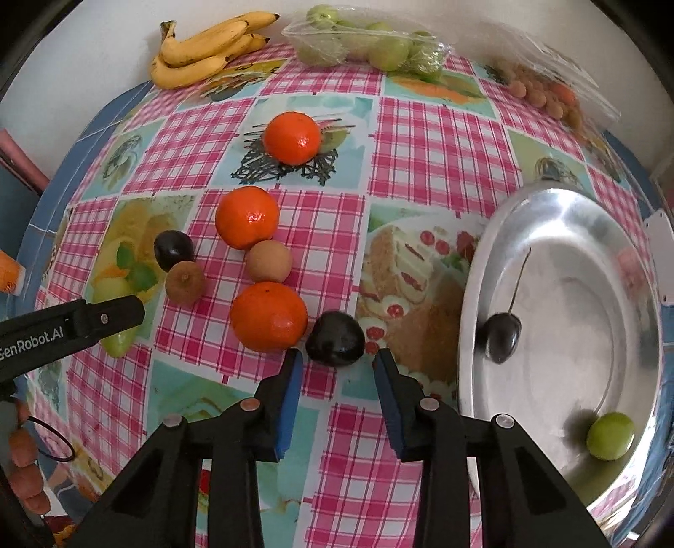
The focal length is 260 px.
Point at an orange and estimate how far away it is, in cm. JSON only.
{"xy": [268, 316], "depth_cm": 11.0}
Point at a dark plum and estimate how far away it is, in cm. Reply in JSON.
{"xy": [335, 341], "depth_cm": 11.4}
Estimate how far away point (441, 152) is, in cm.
16.4
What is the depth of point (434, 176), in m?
0.16
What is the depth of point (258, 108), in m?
0.19
